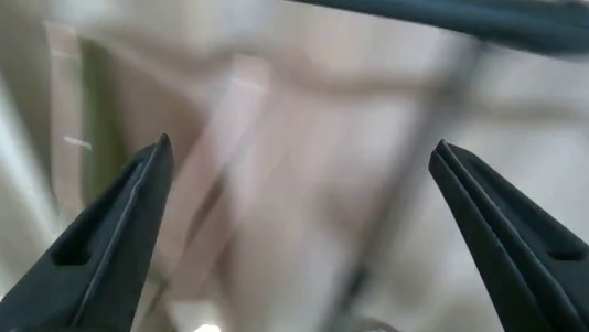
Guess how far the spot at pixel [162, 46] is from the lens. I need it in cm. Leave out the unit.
42.4
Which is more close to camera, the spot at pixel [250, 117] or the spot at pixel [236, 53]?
spot at pixel [236, 53]
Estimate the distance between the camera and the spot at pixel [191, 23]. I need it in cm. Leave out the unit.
40.0
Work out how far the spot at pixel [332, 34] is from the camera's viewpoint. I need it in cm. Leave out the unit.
40.5
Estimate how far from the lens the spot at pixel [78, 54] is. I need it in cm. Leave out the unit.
43.5
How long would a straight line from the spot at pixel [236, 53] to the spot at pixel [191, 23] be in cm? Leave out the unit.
6.1
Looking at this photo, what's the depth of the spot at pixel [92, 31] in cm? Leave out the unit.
41.5
